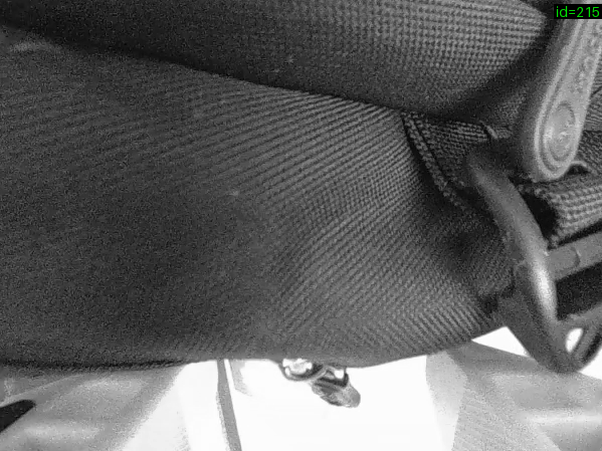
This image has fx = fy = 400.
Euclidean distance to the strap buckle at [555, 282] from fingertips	2in
